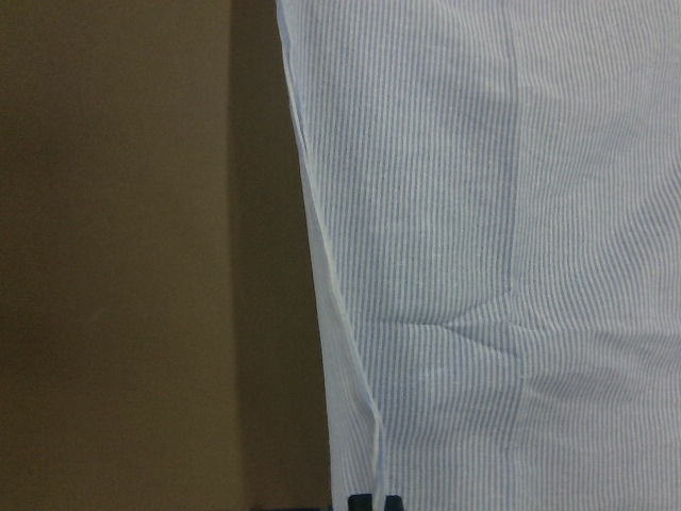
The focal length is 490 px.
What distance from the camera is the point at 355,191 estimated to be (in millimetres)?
212

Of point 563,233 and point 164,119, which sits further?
point 563,233

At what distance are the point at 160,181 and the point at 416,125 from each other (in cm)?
11.3

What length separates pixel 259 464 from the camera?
0.622 ft

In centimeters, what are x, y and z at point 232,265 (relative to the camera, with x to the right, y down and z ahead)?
(-4.3, 0.3, 19.8)

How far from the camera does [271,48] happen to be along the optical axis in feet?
0.703

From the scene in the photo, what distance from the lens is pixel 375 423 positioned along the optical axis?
0.191 m

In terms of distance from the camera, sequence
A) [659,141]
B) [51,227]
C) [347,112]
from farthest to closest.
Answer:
[659,141], [347,112], [51,227]

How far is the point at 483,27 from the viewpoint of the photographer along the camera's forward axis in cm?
23.4

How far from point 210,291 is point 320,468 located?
0.082 m

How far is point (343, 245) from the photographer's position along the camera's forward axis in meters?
0.207

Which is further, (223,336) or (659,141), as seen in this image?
(659,141)

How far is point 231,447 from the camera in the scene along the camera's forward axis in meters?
0.188

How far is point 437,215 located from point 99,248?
0.454 feet

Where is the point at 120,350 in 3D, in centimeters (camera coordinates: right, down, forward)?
(-8.3, 3.5, 18.5)

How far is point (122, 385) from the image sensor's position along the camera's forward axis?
18.4cm

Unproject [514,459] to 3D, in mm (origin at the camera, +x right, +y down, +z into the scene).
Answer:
(73, 85, 209)

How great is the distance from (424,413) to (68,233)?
0.155 meters

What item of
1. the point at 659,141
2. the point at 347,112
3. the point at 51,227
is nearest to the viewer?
the point at 51,227

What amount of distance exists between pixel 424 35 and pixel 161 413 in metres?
0.196

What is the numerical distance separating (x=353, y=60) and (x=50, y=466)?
20.1 centimetres

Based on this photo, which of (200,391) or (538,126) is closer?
(200,391)

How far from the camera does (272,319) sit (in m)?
0.198
